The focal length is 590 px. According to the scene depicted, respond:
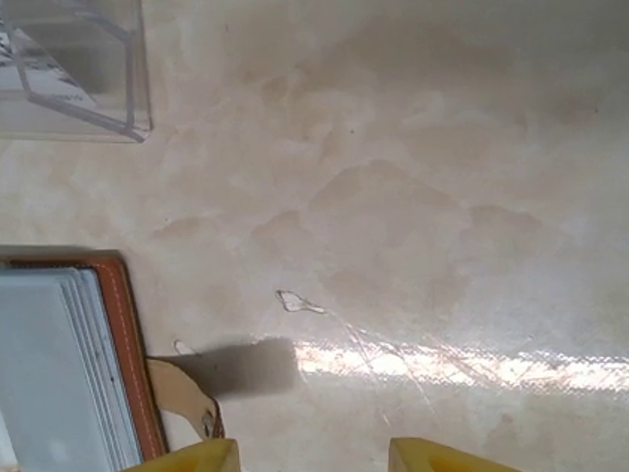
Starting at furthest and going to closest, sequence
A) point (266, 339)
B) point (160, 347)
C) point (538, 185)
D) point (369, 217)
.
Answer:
1. point (160, 347)
2. point (266, 339)
3. point (369, 217)
4. point (538, 185)

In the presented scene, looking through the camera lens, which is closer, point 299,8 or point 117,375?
point 299,8

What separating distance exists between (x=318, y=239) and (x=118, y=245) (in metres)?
0.08

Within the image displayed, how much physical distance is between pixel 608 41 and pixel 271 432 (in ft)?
0.53

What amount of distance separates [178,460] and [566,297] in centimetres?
11.7

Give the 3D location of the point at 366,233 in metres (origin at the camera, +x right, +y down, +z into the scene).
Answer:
(0.016, -0.001, 0.175)

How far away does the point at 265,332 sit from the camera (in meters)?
0.20

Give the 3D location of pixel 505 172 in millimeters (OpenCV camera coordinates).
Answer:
(50, -17, 155)

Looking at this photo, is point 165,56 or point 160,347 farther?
point 160,347

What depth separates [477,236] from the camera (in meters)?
0.16

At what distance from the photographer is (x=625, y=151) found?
0.14 metres

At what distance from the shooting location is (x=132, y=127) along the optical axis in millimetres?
198

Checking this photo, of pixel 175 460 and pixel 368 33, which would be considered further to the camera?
pixel 368 33

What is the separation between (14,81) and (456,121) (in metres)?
0.16

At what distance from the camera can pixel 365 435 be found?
19.6 cm

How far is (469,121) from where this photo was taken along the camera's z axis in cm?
15.5

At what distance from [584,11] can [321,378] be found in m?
0.13

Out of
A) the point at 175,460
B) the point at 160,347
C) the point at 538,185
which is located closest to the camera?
the point at 175,460

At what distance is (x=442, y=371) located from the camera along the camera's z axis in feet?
0.58

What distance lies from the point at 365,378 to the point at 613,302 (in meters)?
0.08

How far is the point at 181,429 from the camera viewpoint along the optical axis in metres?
0.23

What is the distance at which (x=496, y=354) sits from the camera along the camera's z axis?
170 millimetres

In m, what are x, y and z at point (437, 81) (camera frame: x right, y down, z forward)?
(0.032, -0.041, 0.155)
